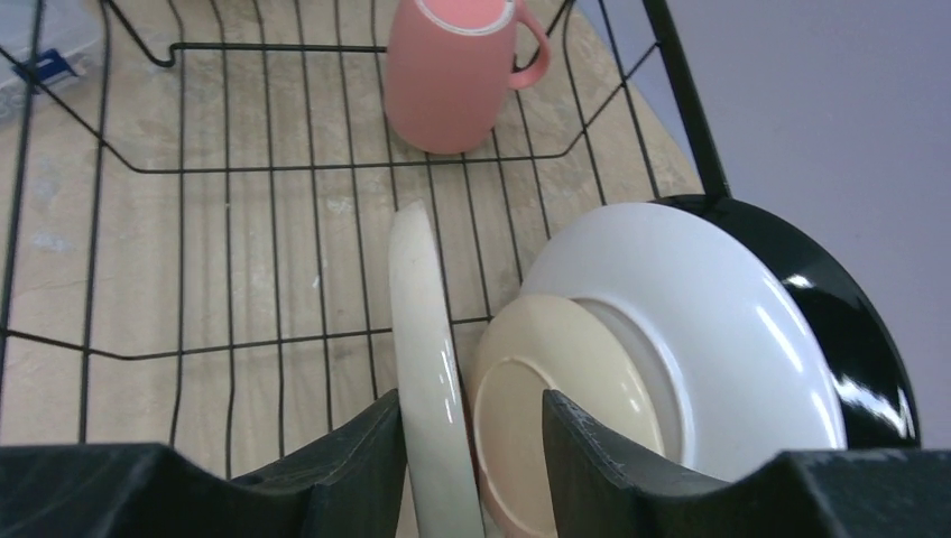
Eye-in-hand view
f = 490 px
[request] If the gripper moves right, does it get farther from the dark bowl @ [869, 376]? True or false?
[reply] false
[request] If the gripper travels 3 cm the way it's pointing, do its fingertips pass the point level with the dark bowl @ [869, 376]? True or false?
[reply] true
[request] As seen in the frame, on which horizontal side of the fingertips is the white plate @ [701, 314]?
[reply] right
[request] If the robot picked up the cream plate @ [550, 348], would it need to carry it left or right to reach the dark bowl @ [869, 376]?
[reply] right
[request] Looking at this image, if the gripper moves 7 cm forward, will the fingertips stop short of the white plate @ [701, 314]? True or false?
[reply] false
